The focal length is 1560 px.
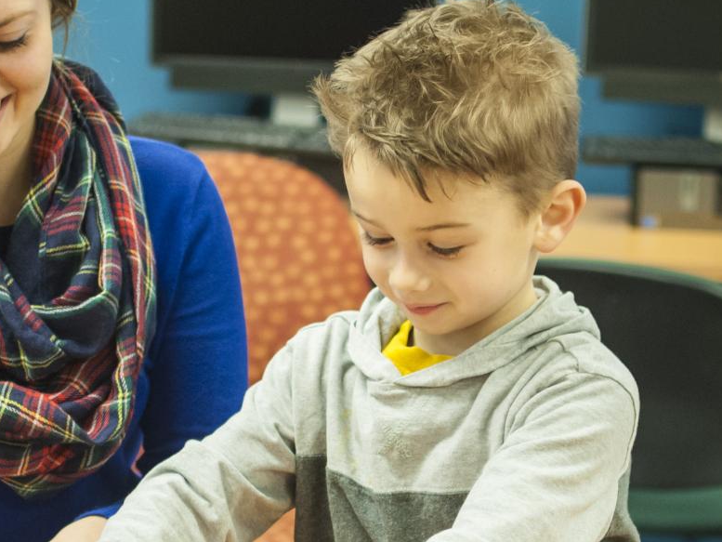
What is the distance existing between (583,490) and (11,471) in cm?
54

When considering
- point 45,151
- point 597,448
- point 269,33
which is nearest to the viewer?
point 597,448

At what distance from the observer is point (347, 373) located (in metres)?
1.25

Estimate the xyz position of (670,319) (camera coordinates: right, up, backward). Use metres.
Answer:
(0.46, -0.07, -2.34)

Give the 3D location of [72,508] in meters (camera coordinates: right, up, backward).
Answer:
(-0.27, -0.23, -1.46)

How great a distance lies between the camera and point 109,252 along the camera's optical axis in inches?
56.5

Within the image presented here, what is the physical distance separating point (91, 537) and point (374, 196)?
0.40m

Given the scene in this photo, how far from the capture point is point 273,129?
345cm

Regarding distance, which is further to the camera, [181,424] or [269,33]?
[269,33]

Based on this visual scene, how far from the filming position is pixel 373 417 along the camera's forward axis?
3.95 feet

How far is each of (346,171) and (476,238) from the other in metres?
0.12

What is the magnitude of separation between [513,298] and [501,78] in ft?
0.55

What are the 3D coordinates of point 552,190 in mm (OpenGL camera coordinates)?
(143, 60, -1187)

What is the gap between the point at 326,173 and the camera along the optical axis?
11.0ft

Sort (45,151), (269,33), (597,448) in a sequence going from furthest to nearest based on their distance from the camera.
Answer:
(269,33)
(45,151)
(597,448)

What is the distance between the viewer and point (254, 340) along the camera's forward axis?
2.26 metres

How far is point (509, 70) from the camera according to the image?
1.17 meters

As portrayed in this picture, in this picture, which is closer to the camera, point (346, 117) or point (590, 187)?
point (346, 117)

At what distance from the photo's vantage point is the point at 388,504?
119 centimetres

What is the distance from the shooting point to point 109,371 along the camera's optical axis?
145 centimetres

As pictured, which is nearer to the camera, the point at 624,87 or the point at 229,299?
the point at 229,299

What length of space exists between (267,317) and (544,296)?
107 centimetres

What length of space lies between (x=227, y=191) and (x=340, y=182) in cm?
109
